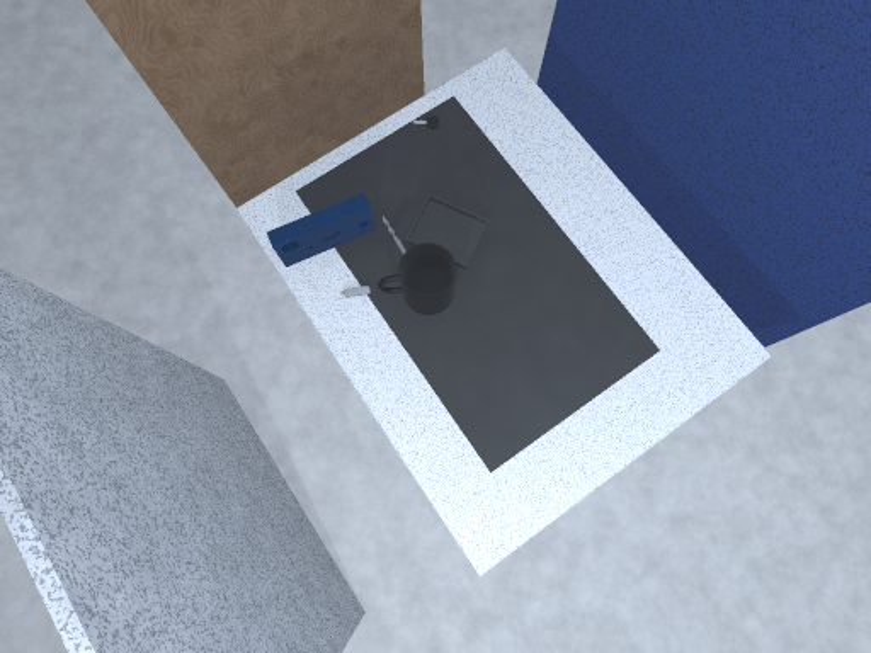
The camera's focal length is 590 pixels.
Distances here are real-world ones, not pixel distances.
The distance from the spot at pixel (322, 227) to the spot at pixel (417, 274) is 17.5cm.
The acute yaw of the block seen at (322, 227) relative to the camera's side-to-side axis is 25 degrees.
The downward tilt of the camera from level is 75 degrees.
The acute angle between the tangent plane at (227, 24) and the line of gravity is 0 degrees.
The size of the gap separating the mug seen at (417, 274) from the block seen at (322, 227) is 9.8cm.
